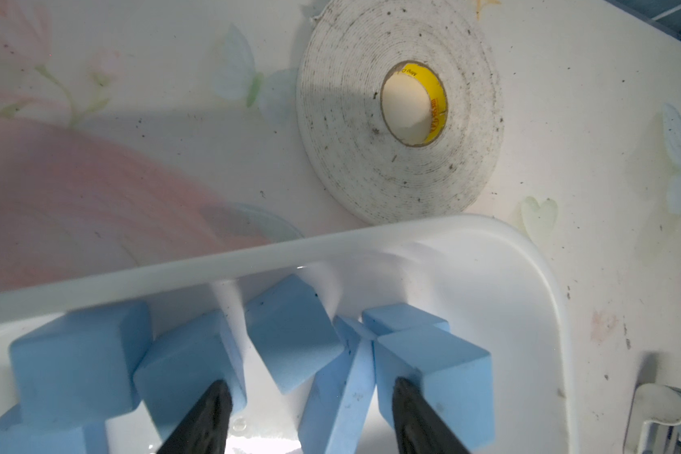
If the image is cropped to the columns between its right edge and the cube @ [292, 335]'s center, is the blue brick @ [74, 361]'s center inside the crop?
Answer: no
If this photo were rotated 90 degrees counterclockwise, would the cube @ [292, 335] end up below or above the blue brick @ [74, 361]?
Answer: above
